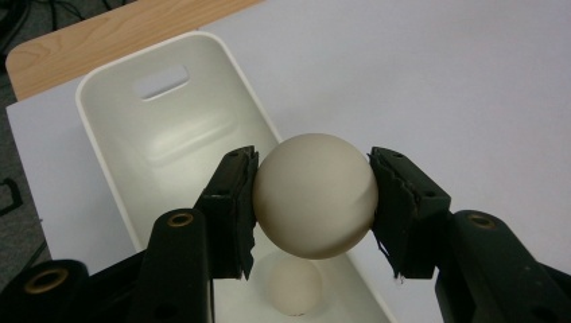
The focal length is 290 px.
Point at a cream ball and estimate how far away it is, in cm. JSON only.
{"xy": [315, 191], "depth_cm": 8.6}
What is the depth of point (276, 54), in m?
0.31
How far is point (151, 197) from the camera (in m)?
0.23
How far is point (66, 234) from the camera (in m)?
0.24
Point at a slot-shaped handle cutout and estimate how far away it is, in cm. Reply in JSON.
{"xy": [167, 80], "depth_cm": 29.3}
